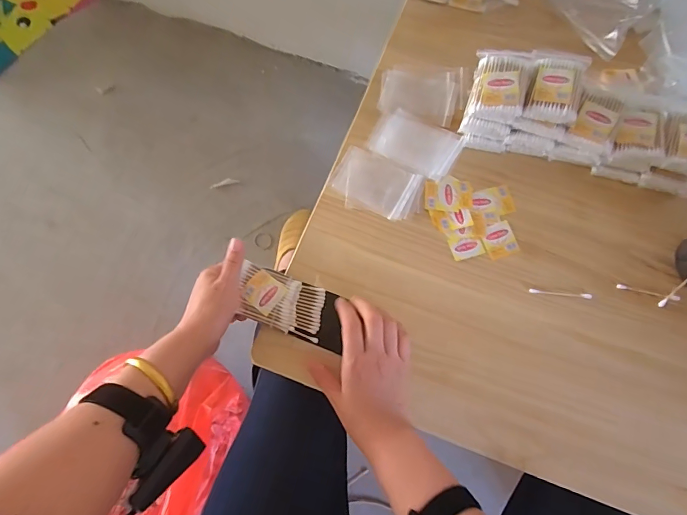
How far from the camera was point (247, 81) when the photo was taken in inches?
43.60

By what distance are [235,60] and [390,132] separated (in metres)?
0.788

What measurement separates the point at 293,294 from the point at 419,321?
0.146m

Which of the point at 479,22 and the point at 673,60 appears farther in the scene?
the point at 479,22

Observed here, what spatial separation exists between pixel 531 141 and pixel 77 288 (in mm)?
1011

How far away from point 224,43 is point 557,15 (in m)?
0.888

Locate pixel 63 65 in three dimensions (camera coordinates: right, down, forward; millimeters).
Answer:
(-770, -530, 1152)

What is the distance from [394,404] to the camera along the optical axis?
38.4 cm

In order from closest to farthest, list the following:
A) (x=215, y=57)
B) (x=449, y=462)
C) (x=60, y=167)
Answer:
1. (x=449, y=462)
2. (x=60, y=167)
3. (x=215, y=57)

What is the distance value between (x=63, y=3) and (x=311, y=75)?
0.752m

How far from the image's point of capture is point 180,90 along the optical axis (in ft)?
3.694

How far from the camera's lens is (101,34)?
46.28 inches

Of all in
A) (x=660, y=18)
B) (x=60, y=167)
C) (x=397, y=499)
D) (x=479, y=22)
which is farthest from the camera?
(x=60, y=167)

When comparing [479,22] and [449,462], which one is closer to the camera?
[479,22]

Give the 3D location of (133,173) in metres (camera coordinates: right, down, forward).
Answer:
(-0.524, -0.211, 1.034)

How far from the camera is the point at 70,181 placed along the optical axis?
1006mm

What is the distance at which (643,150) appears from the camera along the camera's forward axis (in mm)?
427

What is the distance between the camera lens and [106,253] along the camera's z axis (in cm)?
98.0

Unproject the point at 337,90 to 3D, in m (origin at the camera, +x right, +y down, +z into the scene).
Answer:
(-0.014, -0.452, 1.080)

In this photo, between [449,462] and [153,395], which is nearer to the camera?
[153,395]

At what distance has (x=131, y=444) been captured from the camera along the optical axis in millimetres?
320

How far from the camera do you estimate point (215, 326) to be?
1.361 ft

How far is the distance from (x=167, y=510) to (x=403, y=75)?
0.688 m
